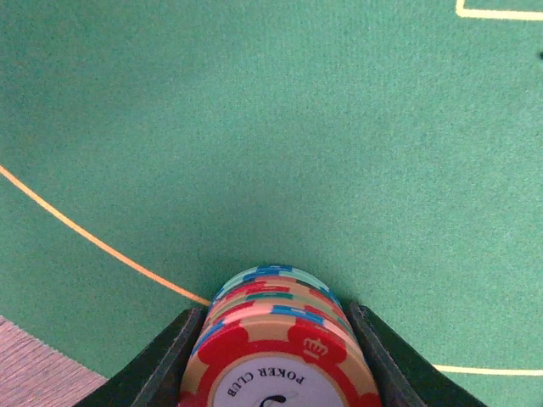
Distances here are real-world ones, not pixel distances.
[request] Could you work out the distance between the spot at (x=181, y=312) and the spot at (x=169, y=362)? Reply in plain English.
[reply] Measured in 3D, the distance from the spot at (x=181, y=312) to the spot at (x=169, y=362) is 2.2 centimetres.
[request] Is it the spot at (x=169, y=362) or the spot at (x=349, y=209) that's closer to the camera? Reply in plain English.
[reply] Comparing the spot at (x=169, y=362) with the spot at (x=349, y=209), the nearer to the camera is the spot at (x=169, y=362).
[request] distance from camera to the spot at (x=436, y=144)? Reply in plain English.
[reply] From the lens, the spot at (x=436, y=144) is about 8.2 centimetres away.
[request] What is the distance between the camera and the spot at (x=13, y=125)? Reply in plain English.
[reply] Seen from the camera, the spot at (x=13, y=125) lies at a depth of 8.3 centimetres.
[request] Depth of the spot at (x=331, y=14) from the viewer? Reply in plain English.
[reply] The spot at (x=331, y=14) is at a depth of 7.6 centimetres.
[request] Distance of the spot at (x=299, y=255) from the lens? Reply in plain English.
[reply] The z-distance from the camera to the spot at (x=299, y=255) is 8.9 centimetres.
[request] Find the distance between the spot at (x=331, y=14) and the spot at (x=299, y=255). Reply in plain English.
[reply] The distance of the spot at (x=331, y=14) from the spot at (x=299, y=255) is about 5.9 centimetres.
